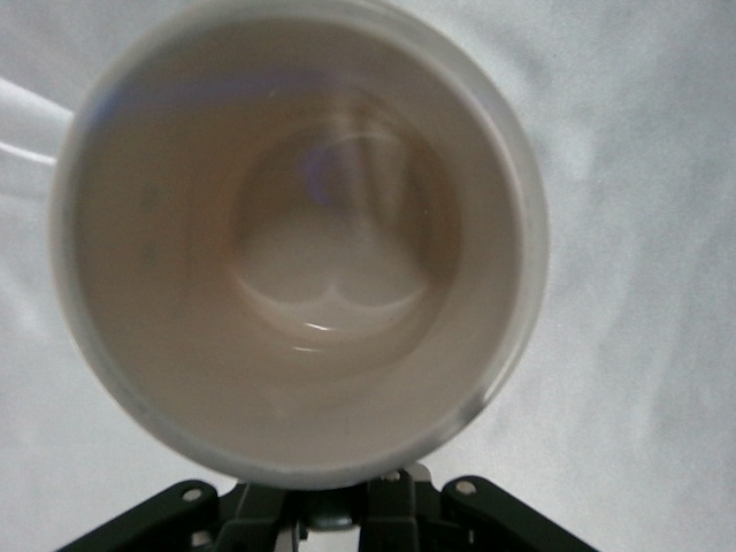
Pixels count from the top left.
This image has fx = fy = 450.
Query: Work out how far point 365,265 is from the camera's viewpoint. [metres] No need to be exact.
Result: Approximately 0.17 metres.
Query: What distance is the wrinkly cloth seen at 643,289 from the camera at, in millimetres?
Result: The camera is 195 millimetres from the wrinkly cloth seen at 643,289.
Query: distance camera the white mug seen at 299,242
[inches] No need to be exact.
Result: About 6 inches from the camera.
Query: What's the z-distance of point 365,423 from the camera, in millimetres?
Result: About 112 millimetres from the camera.
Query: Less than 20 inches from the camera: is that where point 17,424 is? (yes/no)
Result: yes
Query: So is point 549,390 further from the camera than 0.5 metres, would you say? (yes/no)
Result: no
